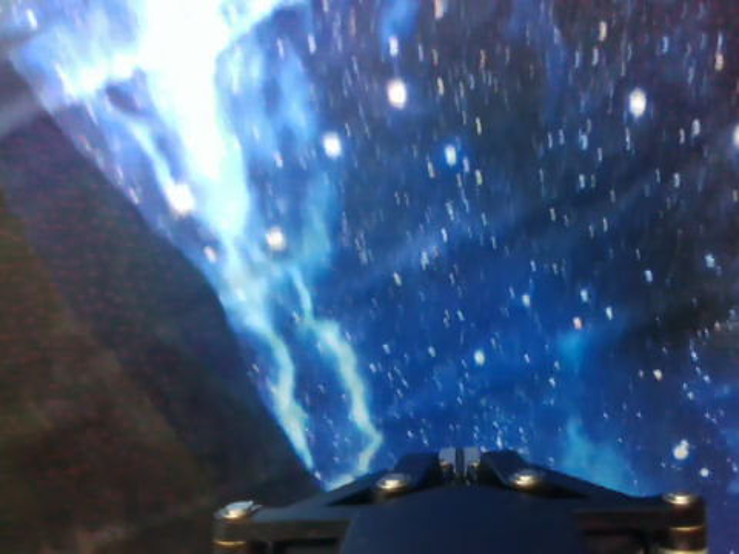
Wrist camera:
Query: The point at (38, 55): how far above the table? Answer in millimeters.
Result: About 0 millimetres
